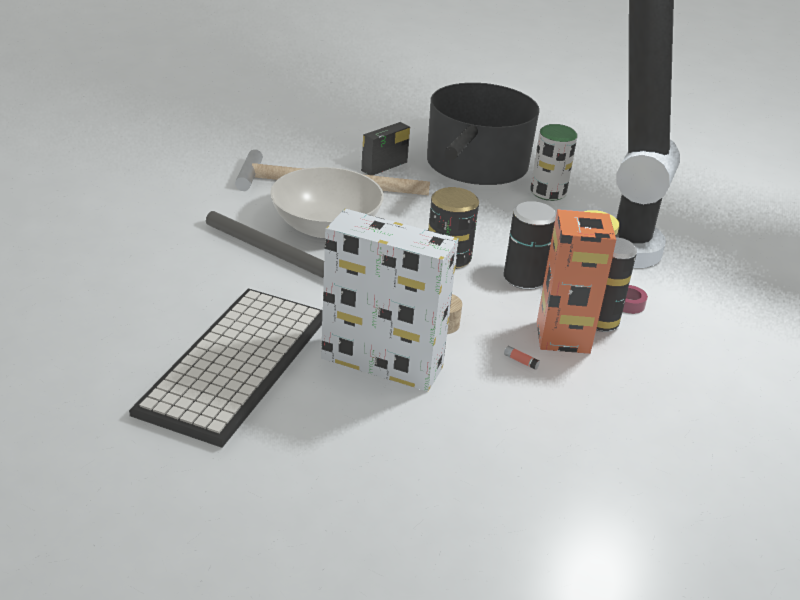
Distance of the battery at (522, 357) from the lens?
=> 4.5 ft.
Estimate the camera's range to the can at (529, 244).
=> 4.9 ft.
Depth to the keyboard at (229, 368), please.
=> 4.3 ft.
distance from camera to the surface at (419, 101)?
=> 6.9 ft.
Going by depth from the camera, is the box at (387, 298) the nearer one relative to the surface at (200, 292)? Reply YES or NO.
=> YES.
